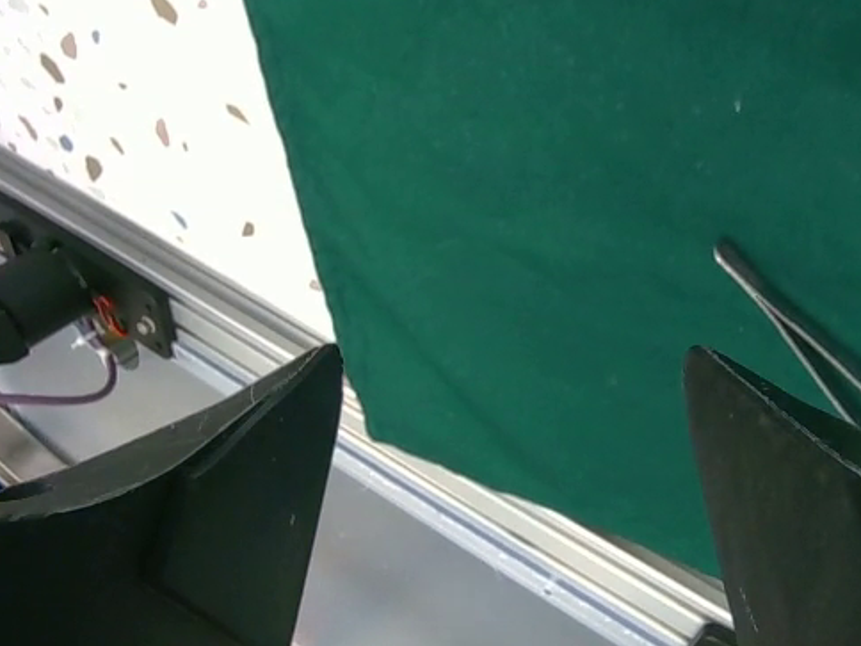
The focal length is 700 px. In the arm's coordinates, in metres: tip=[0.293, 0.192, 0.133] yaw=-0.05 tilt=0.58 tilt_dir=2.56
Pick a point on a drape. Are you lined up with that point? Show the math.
Drape: at (522, 105)
Spot straight below the gripper: (691, 154)
Error right in the image ≈ -0.065 m
Error up in the image ≈ 0.005 m
Image right, in the arm's axes = (cos(yaw), sin(yaw)) = (cos(-0.05), sin(-0.05)) = (0.999, -0.050)
Image up, in the arm's axes = (-sin(yaw), cos(yaw)) = (0.050, 0.999)
Move = error right × image right + error up × image up = -0.065 × (0.999, -0.050) + 0.005 × (0.050, 0.999) = (-0.065, 0.008) m
Goal = tip + move = (0.293, 0.192) + (-0.065, 0.008) = (0.228, 0.200) m
Distance to move = √((-0.065)² + 0.008²) = 0.065 m
Lined up (within 0.02 m)? 0.065 ≥ 0.02, so no
